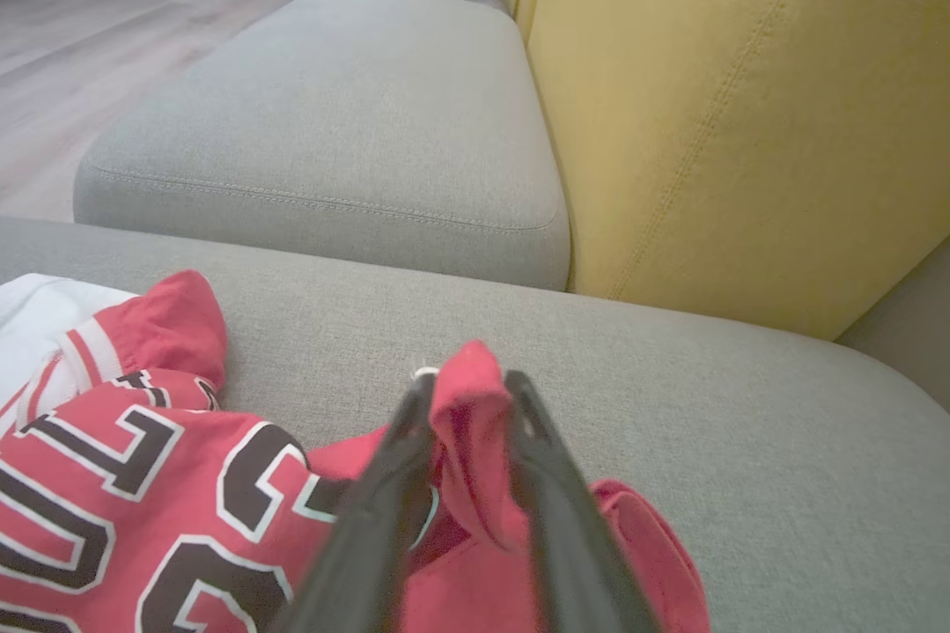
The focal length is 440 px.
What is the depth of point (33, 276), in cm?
22.7
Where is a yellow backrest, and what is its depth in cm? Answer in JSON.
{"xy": [791, 134], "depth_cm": 32.3}
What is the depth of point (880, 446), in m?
0.277
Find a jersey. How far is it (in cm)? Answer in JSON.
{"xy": [136, 512], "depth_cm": 13.3}
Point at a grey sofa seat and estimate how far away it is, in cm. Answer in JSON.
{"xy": [344, 141], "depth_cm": 47.8}
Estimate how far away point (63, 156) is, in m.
1.008
